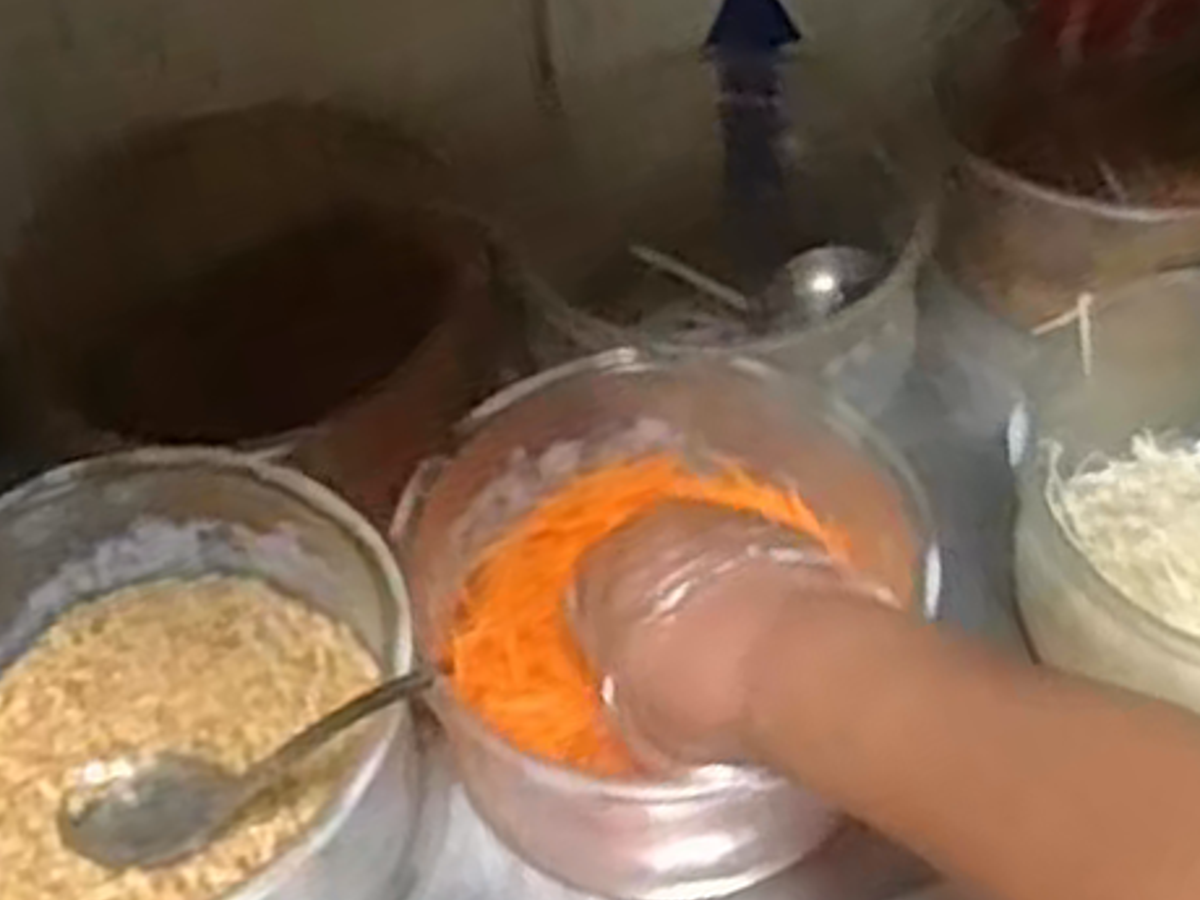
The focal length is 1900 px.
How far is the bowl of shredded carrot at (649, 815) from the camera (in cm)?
66.2
